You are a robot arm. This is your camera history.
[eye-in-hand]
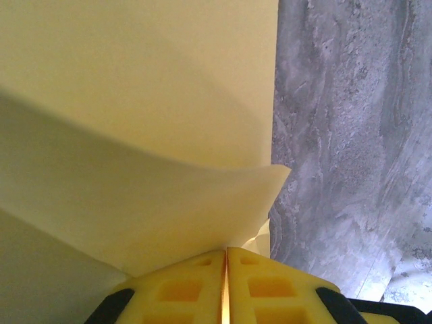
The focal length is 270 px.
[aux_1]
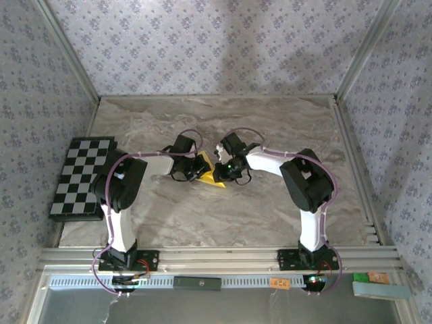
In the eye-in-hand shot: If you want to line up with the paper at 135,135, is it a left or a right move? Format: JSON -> {"estimate": "left"}
